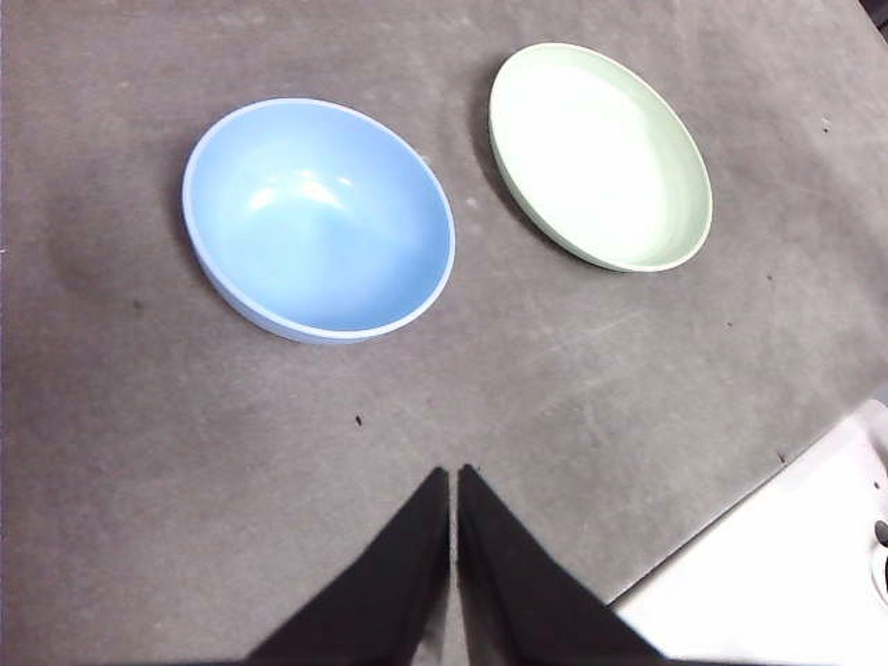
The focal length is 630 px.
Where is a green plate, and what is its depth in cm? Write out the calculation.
Pixel: (602, 165)
Endpoints: (503, 65), (692, 254)
Span in pixels = sqrt((692 - 503)^2 + (254 - 65)^2) = 267 px
True span: about 20.0 cm
Depth = focal length * true span / span in pixels = 630 * 20.0 / 267 = 47.2 cm
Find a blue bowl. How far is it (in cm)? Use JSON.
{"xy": [319, 221], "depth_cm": 36.1}
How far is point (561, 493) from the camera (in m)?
0.376
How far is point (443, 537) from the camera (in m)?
0.102
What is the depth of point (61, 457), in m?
0.274
